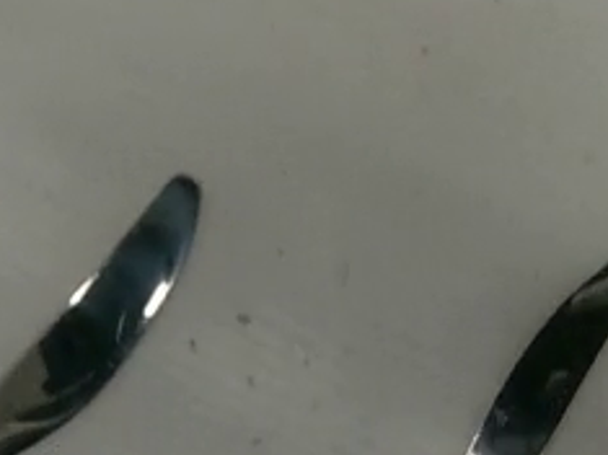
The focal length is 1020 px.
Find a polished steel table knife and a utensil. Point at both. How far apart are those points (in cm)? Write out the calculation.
Polished steel table knife: pixel (549, 373), depth ≈ 24.3 cm
Utensil: pixel (60, 373), depth ≈ 26.6 cm
Offset in the image plane ≈ 12.5 cm
Depth offset = 26.6 − 24.3 = 2.3 cm
Straight-line distance = √(offset in the image plane² + depth offset²) = √(12.5² + 2.3²) = 12.7 cm
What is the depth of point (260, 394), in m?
0.257
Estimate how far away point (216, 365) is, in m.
0.258
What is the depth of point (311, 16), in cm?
24.2
